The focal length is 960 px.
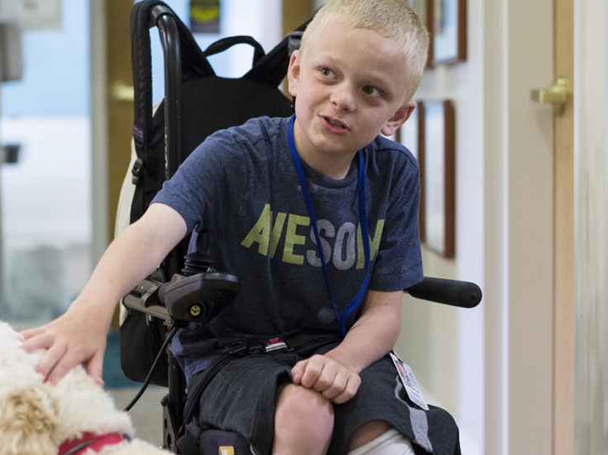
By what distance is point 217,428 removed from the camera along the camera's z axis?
1.37 m

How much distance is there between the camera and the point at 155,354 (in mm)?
1760

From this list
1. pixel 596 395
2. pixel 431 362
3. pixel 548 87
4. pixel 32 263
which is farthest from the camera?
pixel 32 263

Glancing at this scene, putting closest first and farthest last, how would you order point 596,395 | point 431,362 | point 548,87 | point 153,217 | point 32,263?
1. point 153,217
2. point 596,395
3. point 548,87
4. point 431,362
5. point 32,263

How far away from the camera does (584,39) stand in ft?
6.16

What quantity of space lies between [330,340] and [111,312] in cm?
46

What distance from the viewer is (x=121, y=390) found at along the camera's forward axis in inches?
154

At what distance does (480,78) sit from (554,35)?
0.64 feet

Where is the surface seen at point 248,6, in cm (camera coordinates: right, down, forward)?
(-30, -120, 522)

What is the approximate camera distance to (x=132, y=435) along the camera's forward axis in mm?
1134

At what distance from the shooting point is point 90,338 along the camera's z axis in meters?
1.11

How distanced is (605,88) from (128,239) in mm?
988

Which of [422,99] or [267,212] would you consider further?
[422,99]

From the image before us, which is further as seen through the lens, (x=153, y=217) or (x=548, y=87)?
(x=548, y=87)

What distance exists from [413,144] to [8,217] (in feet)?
9.12

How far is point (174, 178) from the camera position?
144 centimetres

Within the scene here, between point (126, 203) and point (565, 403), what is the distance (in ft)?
3.80

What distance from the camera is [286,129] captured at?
1.57m

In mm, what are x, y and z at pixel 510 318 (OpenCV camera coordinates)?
(491, 217, 2307)

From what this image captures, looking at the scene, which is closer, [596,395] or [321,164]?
[321,164]

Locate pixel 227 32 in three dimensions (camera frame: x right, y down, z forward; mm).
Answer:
(-422, -1073, 5292)

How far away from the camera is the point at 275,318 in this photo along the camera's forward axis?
59.6 inches

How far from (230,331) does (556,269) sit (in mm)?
1063
